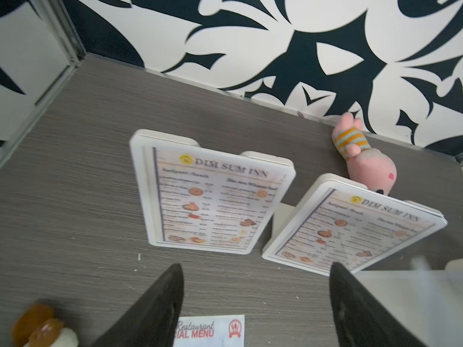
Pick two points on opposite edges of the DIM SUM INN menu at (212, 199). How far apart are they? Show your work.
True size ≈ 16.6 cm
Edge pixels: (138, 184), (272, 212)
Size in the image = √((272 − 138)² + (212 − 184)²) = 137 px
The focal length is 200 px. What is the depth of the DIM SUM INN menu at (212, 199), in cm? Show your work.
Depth = focal length × true size ÷ size in the image = 200 × 16.6 ÷ 137 = 24.2 cm
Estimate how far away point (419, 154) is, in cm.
62.6
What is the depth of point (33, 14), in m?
0.39
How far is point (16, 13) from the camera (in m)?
0.36
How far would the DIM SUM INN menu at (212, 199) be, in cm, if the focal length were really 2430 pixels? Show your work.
Depth = focal length × true size ÷ size in the image = 2430 × 16.6 ÷ 137 = 294.4 cm
